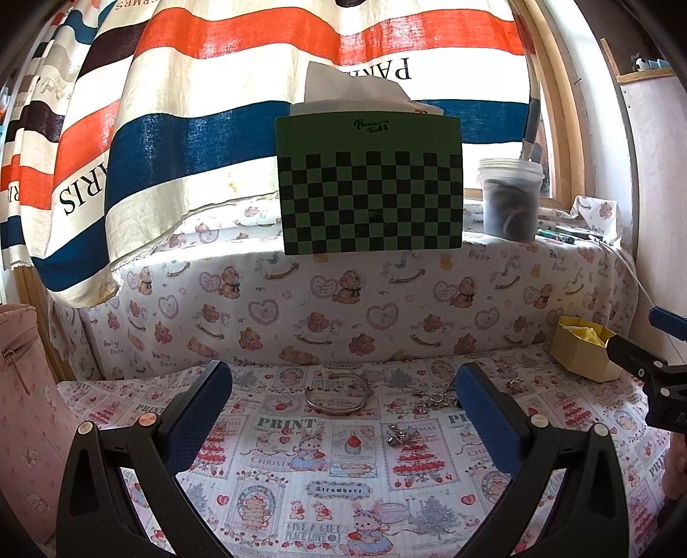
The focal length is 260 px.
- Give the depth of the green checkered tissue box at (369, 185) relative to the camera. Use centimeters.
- Approximately 22.3 centimeters.
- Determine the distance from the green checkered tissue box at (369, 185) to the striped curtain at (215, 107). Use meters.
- Approximately 0.190 meters.
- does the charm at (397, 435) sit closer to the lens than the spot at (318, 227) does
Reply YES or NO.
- YES.
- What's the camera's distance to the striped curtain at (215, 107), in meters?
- Approximately 0.210 meters.
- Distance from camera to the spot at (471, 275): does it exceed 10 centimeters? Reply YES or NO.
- YES.
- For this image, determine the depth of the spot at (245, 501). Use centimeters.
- Approximately 13.3 centimeters.
